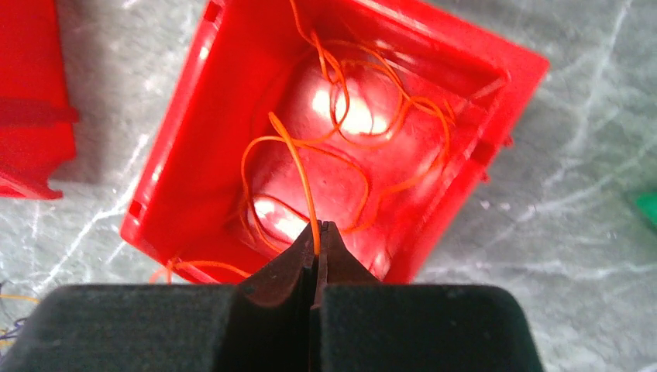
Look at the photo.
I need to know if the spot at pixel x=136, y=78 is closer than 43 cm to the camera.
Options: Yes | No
Yes
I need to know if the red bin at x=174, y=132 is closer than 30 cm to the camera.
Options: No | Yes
Yes
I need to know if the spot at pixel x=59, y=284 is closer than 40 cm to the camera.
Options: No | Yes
Yes
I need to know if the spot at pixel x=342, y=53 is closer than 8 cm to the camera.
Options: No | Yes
No
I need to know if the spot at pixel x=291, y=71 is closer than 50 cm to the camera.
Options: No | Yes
Yes
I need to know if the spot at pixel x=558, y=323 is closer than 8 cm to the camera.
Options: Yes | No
No
